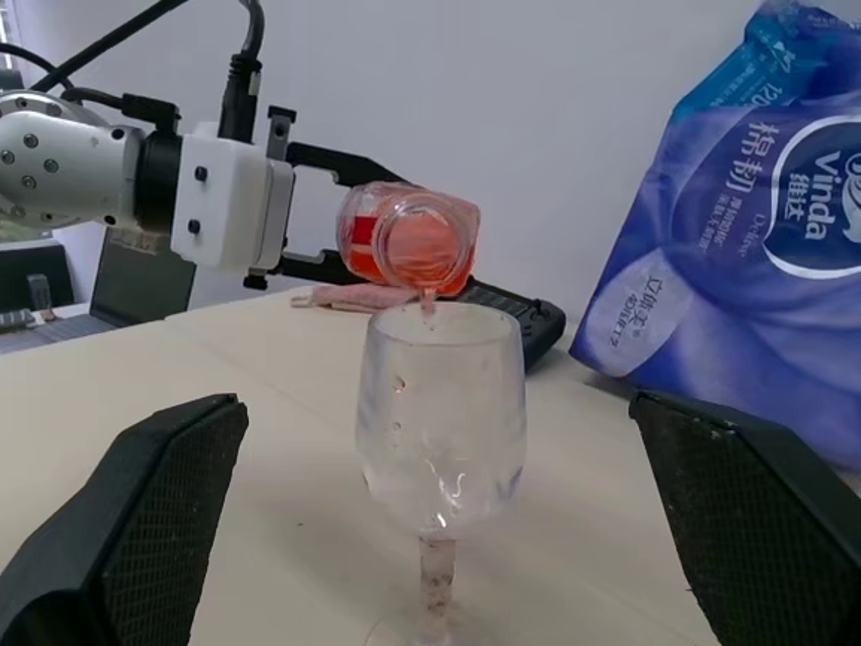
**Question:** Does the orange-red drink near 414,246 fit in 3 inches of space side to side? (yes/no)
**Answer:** Yes

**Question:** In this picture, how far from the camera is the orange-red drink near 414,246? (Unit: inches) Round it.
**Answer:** 9 inches

